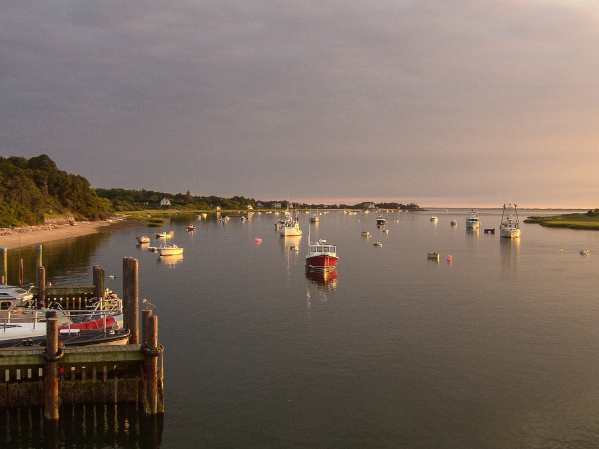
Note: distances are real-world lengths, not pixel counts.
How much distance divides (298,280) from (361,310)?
19.6 metres

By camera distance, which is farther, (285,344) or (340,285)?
(340,285)

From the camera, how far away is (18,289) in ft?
126

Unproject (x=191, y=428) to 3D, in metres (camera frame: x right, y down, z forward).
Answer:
(-4.04, 7.74, 21.17)

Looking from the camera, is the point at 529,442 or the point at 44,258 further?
the point at 44,258

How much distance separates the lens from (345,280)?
64358 mm

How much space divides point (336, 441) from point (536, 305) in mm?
34052

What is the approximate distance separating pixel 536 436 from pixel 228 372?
14682 mm

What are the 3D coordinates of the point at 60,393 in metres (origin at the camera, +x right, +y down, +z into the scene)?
(-9.03, 6.41, 21.49)

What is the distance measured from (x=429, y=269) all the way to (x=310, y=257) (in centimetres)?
1717

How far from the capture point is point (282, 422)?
21858 mm

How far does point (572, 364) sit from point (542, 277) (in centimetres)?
3997

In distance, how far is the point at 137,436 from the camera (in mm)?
20324

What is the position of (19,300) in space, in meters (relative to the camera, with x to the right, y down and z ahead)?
(-14.53, 3.97, 29.43)

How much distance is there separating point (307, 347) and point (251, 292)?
21887mm

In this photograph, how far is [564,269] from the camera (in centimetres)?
7532

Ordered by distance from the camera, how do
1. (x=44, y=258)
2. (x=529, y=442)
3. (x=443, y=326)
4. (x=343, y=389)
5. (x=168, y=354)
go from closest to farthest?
(x=529, y=442), (x=343, y=389), (x=168, y=354), (x=443, y=326), (x=44, y=258)

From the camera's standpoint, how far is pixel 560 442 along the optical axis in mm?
19945

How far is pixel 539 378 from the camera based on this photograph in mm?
27196

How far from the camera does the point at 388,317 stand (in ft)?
139

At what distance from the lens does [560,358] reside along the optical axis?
102 ft

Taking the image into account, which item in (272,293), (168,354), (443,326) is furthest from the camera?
(272,293)

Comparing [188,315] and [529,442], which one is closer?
[529,442]
